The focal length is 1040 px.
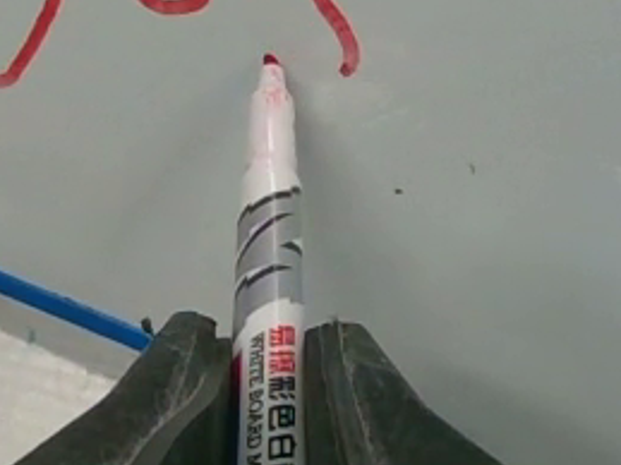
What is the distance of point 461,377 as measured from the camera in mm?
210

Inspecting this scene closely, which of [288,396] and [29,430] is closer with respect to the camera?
[288,396]

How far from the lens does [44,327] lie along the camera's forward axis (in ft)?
0.853

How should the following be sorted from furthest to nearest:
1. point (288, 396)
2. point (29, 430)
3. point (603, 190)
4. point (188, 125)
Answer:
1. point (29, 430)
2. point (188, 125)
3. point (603, 190)
4. point (288, 396)

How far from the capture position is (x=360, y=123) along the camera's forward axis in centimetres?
19.3

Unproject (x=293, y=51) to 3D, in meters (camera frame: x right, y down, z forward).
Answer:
(-0.003, -0.033, 0.191)

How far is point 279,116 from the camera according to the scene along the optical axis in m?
0.175

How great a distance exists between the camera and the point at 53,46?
20.7 centimetres

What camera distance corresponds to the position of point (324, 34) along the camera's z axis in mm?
188

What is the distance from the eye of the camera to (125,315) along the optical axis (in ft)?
0.760

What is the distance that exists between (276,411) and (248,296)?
25 mm

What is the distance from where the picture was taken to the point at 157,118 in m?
0.207

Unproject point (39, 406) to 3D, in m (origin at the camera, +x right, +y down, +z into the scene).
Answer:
(-0.066, 0.042, 0.253)

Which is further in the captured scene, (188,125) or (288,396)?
(188,125)

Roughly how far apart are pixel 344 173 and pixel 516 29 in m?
0.043

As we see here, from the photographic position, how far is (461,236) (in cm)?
19.6

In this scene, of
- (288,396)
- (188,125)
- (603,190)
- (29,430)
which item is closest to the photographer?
(288,396)

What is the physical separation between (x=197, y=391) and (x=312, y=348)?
0.022 m

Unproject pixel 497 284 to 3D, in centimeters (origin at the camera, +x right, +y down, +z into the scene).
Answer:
(3.5, 1.0, 19.8)

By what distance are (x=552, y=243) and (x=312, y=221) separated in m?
0.046

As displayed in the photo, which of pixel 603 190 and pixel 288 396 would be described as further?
pixel 603 190

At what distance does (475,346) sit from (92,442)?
0.407 feet

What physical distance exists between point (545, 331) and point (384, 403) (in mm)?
101
